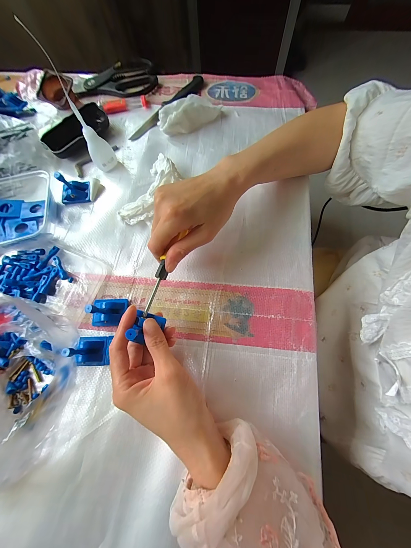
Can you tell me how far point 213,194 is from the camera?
9.26 inches

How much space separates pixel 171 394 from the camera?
19.2 cm

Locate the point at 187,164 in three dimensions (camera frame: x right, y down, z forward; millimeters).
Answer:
(-28, -175, 355)

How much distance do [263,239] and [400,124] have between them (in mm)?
189

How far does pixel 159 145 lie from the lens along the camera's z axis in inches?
14.62

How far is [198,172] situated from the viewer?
35.5cm

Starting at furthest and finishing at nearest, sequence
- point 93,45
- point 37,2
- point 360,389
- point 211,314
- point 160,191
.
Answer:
point 93,45
point 37,2
point 360,389
point 211,314
point 160,191

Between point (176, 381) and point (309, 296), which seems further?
point (309, 296)

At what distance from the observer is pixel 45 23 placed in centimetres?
74.6

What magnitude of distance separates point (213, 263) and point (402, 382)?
0.843 feet

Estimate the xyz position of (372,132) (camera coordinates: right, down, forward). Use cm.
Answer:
(20.6, -17.5, 27.4)

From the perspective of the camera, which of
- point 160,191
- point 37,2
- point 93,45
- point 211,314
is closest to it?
point 160,191

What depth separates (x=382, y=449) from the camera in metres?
0.268

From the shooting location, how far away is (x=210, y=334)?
0.275 metres

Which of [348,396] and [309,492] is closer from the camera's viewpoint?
[309,492]

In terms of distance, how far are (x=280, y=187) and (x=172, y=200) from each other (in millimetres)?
187

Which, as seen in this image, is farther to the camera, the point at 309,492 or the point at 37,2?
the point at 37,2

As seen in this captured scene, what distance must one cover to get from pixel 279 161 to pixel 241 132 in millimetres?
149

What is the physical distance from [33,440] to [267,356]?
0.281m

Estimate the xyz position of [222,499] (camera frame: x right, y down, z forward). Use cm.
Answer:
(1.2, 16.3, 16.1)

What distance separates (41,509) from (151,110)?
56.6cm

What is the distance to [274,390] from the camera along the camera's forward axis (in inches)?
9.96

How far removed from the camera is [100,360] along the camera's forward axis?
0.270 m
